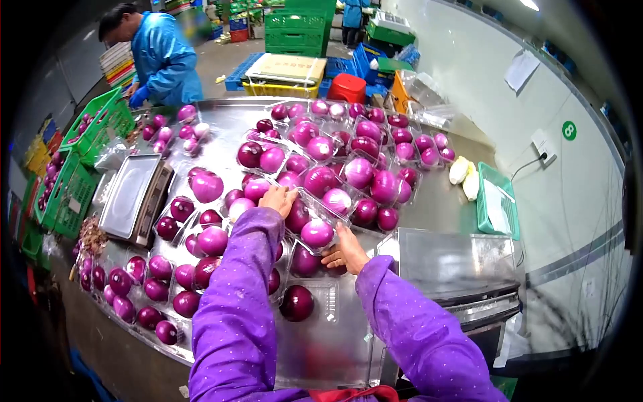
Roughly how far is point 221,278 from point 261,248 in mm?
104

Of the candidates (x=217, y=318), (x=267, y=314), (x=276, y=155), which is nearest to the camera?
(x=217, y=318)

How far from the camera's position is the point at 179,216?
523 millimetres

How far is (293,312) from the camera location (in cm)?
45.2

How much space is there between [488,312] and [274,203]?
2.075 ft

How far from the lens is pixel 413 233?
0.468 m

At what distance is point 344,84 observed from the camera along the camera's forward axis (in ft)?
5.000

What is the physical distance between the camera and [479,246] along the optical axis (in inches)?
18.28

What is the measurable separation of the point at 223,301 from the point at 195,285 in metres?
0.218

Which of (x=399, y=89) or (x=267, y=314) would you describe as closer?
(x=267, y=314)

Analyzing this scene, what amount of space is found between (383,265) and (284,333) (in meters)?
0.338

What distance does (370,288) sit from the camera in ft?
1.168

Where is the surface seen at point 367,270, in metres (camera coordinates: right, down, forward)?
(0.084, 0.128, 0.374)

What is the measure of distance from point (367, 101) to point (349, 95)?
1.425 ft

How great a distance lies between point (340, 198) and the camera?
548 millimetres

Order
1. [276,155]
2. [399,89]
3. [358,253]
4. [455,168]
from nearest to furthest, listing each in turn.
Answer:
[358,253], [276,155], [455,168], [399,89]

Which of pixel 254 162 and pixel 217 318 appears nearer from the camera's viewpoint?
pixel 217 318

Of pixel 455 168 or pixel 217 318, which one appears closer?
pixel 217 318

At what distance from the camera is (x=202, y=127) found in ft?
2.250

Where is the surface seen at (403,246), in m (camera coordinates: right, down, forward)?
(0.187, 0.101, 0.451)

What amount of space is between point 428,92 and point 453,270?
51.89 inches

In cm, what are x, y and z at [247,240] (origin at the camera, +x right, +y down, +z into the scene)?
(-14.6, 7.2, 37.2)

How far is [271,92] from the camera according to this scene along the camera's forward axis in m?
1.289
